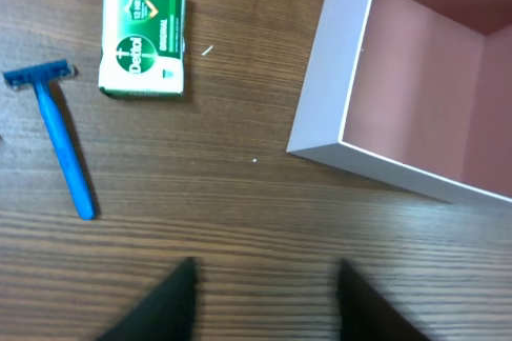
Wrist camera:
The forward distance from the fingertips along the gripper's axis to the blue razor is 0.161 m.
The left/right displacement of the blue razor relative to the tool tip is 0.160 m to the left.
